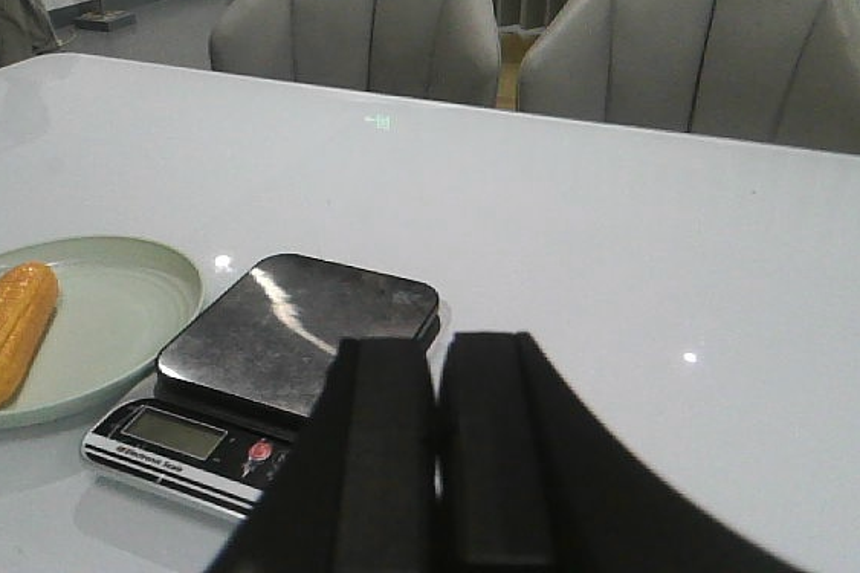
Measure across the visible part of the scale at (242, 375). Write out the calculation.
Real size ≈ 19.8 cm
Edges: (144, 488), (375, 272)
Apparent size = √((375 - 144)² + (488 - 272)²) = 316 px
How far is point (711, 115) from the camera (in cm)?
112.0
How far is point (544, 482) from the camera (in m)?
0.083
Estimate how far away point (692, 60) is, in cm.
112.5
